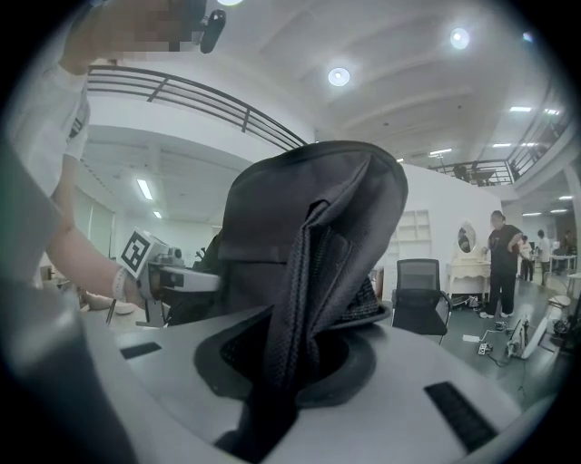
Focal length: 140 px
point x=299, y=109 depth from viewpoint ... 294 centimeters
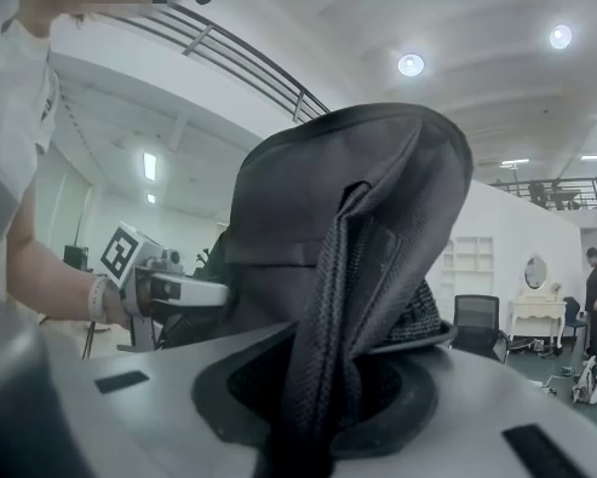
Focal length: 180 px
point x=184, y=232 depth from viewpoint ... 531 centimeters
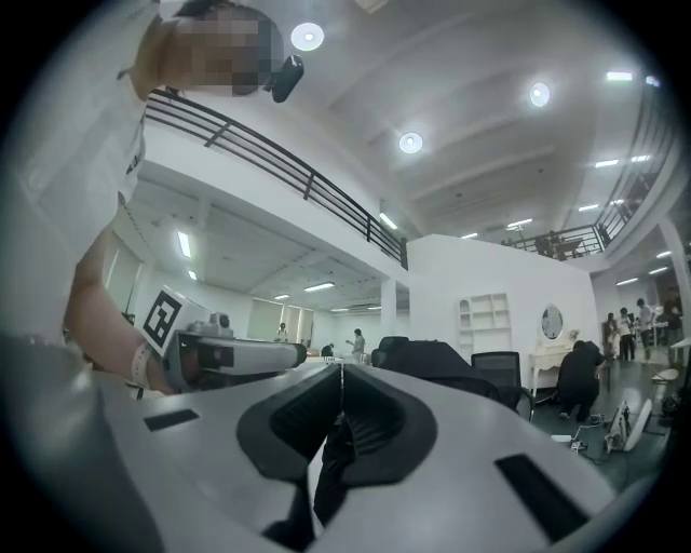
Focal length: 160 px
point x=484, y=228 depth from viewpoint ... 558 centimeters
